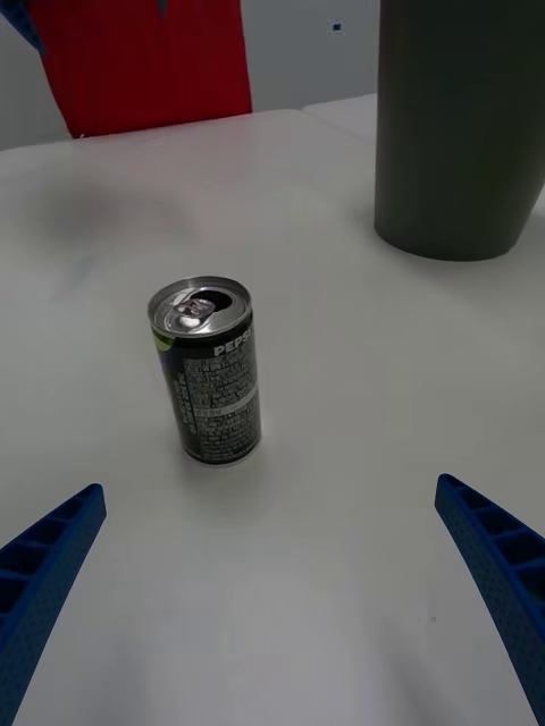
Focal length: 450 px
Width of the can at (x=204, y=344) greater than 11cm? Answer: Nope.
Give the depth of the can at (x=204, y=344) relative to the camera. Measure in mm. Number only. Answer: 208
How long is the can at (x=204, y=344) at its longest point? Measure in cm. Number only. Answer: 10.9
